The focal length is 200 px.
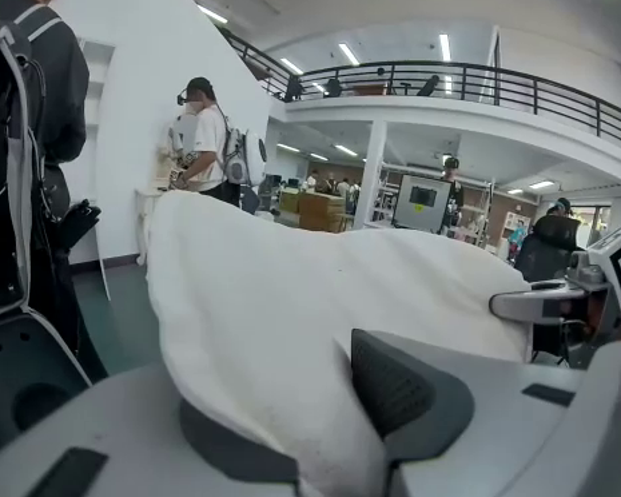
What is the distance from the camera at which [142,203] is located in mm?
1440

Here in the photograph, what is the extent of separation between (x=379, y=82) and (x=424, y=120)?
4.644 ft

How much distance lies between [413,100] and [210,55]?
3.007 meters

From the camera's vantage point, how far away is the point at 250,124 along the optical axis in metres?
2.223

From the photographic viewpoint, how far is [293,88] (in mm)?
4151

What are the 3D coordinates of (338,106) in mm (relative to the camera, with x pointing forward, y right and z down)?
(3316, 518, -2739)

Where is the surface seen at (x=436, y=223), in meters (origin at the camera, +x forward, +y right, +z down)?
(1.459, 1.019, -0.189)

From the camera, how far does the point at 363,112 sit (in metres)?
3.128

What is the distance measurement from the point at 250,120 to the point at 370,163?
2.116 meters

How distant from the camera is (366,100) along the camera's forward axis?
298.3cm

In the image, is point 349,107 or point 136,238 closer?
point 136,238

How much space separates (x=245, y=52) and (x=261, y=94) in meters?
2.295

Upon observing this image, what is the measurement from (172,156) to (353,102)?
10.443ft

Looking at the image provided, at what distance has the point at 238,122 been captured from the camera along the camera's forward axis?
81.94 inches

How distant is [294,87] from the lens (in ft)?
13.600

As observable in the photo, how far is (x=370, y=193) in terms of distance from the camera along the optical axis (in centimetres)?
334.8

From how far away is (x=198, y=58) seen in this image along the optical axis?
138.2cm

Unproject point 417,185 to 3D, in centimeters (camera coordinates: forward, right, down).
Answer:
(147.7, 87.8, -51.5)

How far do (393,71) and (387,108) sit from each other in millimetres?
886
